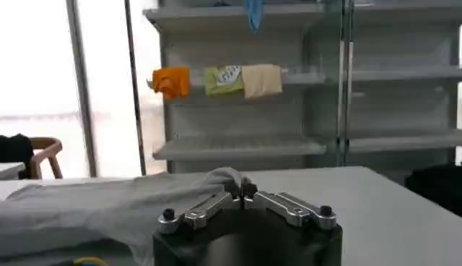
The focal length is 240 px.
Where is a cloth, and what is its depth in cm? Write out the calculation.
Location: (260, 75)
Edge pixels: (243, 82), (281, 78)
Apparent span = √((281 - 243)² + (82 - 78)²) = 38 px
Real span ≈ 18.7 cm
Depth = focal length · real span / apparent span = 240 · 18.7 / 38 = 118.1 cm
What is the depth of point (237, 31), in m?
1.458
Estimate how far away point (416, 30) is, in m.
1.516
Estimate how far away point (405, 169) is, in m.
1.611
